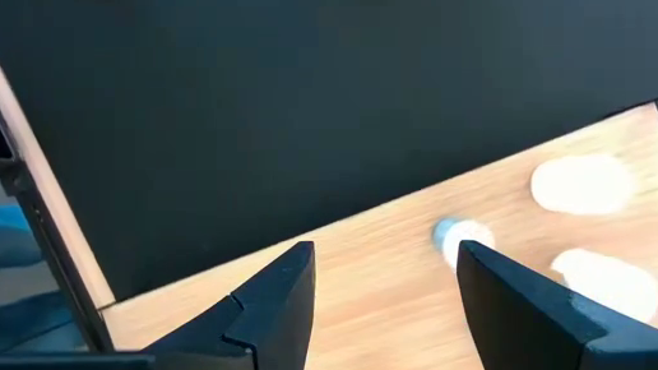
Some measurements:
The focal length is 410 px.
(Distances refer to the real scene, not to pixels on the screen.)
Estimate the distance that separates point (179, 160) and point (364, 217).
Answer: Roughly 16.3 cm.
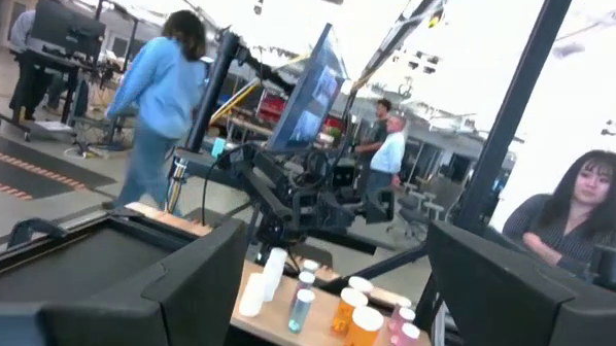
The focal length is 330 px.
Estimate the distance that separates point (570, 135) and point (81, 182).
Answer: Roughly 497.9 cm.
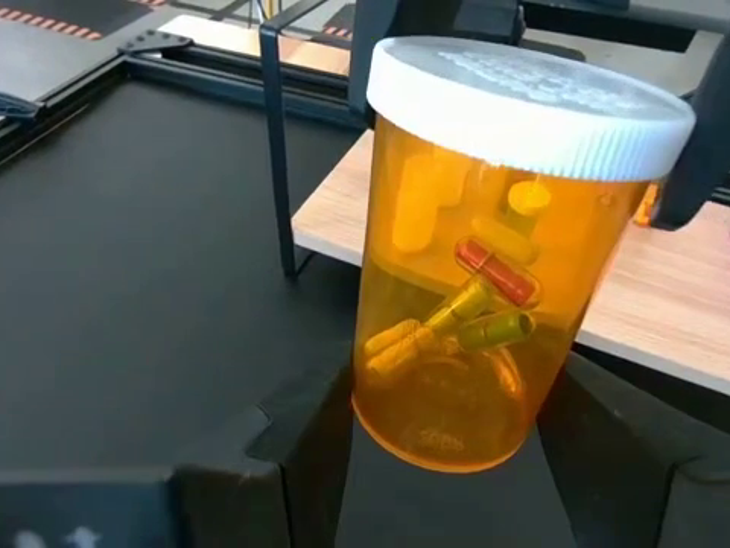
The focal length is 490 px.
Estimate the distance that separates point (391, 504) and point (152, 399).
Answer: Roughly 15.5 cm.
